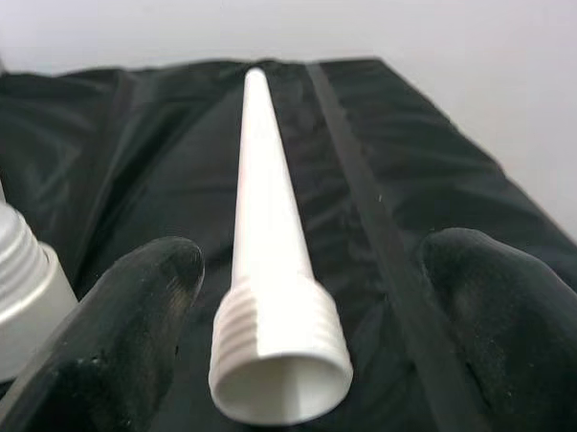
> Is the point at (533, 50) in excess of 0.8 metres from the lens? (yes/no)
No
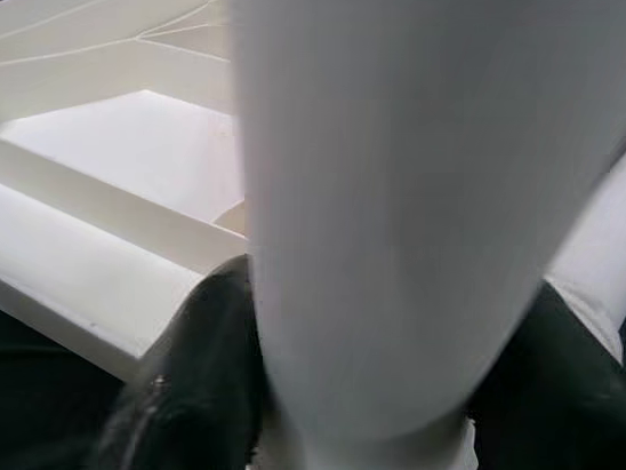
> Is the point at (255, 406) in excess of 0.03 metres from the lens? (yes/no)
Yes
